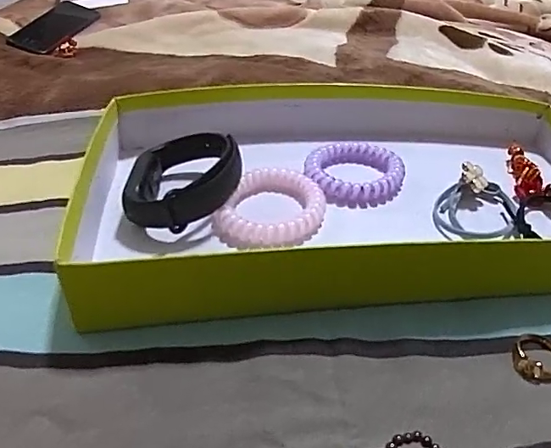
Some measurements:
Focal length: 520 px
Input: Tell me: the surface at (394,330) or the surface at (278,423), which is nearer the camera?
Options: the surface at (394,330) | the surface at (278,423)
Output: the surface at (278,423)
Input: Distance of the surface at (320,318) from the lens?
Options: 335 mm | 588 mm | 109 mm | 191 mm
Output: 191 mm
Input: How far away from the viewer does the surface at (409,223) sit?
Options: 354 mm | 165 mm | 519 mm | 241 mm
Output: 241 mm
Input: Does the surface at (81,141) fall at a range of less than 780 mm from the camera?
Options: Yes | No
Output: Yes
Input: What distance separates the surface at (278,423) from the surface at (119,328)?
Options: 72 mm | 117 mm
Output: 72 mm
